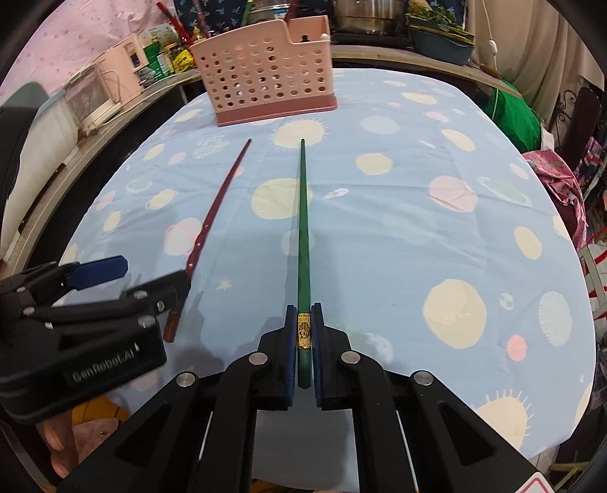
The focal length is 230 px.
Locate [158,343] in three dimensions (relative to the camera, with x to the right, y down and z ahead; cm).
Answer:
(-5.5, 3.3, 7.1)

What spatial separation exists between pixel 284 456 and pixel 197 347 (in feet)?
0.286

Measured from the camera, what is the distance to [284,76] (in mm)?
242

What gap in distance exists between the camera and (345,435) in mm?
97

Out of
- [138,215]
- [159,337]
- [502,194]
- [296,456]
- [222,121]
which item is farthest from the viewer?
[222,121]

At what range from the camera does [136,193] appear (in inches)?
9.88

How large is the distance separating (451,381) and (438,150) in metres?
0.222

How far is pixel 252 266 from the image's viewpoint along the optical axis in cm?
16.3

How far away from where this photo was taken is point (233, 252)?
17.2cm

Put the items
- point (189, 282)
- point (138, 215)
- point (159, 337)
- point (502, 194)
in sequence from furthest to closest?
point (138, 215)
point (502, 194)
point (189, 282)
point (159, 337)

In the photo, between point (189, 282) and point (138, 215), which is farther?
point (138, 215)

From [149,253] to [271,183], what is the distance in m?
0.134

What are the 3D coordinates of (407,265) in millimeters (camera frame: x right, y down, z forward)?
(68, 7, 146)

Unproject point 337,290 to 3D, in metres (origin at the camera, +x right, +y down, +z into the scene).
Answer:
(0.020, 0.022, 0.144)

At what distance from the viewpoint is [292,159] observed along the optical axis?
0.739ft

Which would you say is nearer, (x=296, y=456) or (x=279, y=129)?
(x=296, y=456)

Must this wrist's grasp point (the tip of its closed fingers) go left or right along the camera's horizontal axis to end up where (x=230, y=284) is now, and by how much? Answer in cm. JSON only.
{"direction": "left", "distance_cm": 5.3}

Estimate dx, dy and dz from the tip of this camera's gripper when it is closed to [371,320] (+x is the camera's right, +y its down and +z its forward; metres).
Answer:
(0.038, 0.002, 0.002)

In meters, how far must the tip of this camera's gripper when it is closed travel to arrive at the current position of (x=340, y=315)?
0.021

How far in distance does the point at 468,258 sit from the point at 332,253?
101mm

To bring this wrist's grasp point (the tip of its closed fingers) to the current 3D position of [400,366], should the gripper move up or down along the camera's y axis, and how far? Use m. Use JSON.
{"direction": "down", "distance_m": 0.026}

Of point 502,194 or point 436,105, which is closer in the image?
point 502,194

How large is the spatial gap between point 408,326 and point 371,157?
0.162 metres

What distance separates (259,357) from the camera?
0.075 metres

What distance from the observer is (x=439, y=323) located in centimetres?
12.2

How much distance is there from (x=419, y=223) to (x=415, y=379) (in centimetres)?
12.9

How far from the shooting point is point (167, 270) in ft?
0.567
